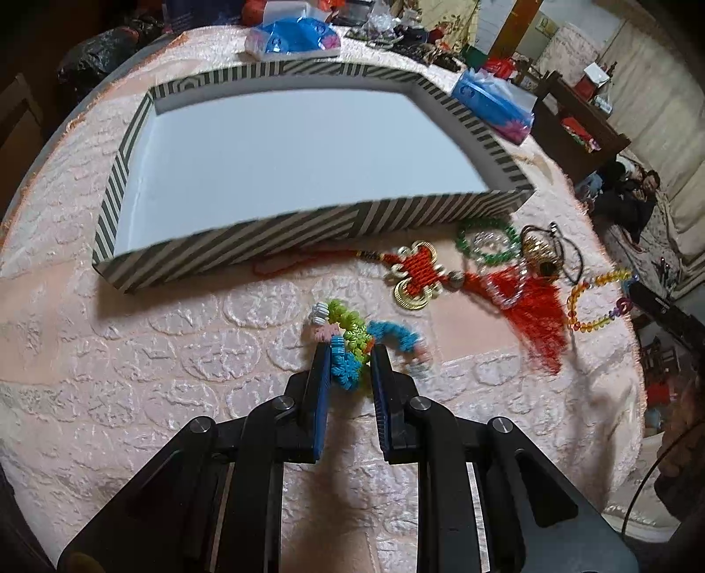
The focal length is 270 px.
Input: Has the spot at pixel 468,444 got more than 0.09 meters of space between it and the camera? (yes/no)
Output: no
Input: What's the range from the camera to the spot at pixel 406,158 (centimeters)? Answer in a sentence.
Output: Along the camera's viewing axis, the spot at pixel 406,158 is 21.8 centimeters out.
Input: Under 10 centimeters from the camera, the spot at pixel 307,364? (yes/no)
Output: no
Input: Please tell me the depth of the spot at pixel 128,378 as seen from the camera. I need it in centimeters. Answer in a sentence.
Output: The spot at pixel 128,378 is at a depth of 10.5 centimeters.
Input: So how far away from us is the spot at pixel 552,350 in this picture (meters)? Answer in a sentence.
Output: The range from the camera to the spot at pixel 552,350 is 0.170 meters.
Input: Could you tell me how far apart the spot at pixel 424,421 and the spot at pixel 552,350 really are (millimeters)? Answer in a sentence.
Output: The distance from the spot at pixel 424,421 to the spot at pixel 552,350 is 173 millimeters.
